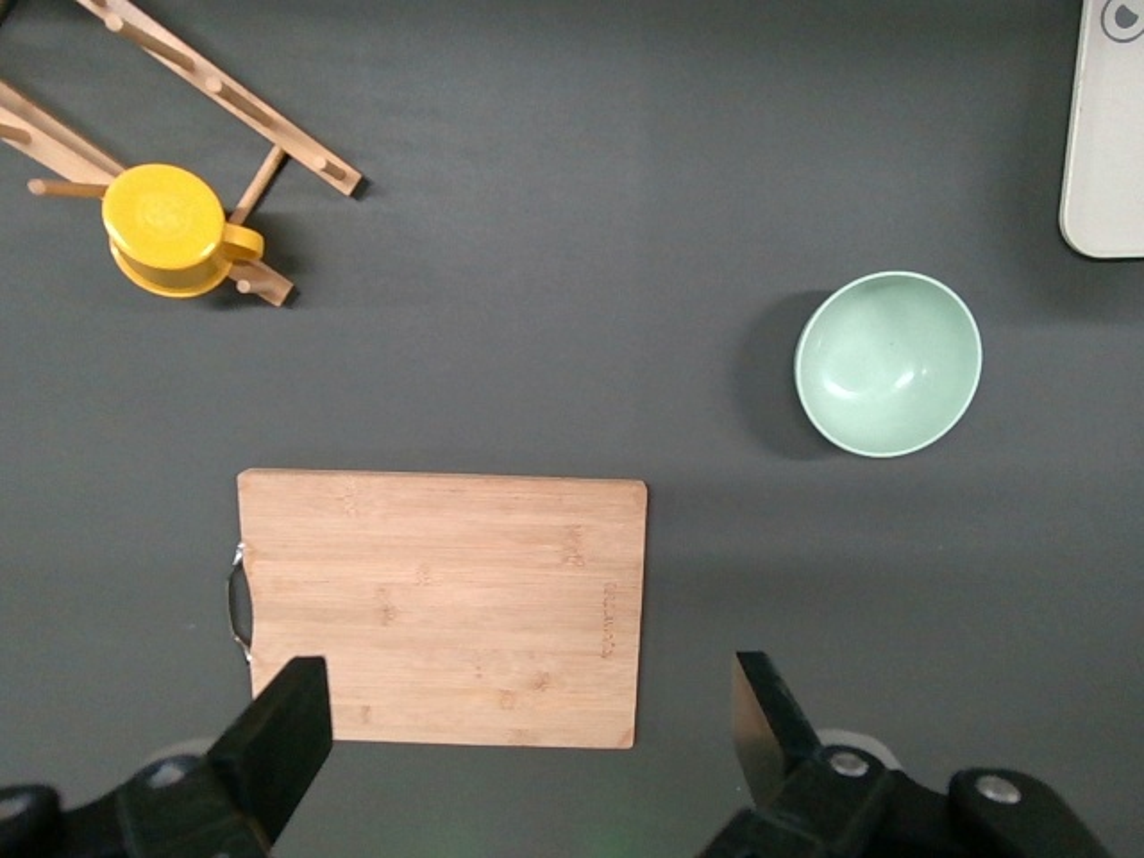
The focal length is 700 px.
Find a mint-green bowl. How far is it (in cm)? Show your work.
Location: (887, 361)
Endpoints: (794, 364), (980, 364)
Size in pixels = 980 − 794 = 186 px
Real size ≈ 13.2 cm
Depth = focal length × real size ÷ size in pixels = 700 × 13.2 ÷ 186 = 49.7 cm
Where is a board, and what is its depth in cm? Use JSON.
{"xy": [442, 605], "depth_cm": 57.8}
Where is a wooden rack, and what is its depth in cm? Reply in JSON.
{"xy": [226, 92], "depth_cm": 41.7}
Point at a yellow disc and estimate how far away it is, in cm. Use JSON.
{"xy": [163, 218], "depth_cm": 43.1}
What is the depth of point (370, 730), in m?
0.60
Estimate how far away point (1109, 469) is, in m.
0.57
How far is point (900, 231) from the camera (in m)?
0.54
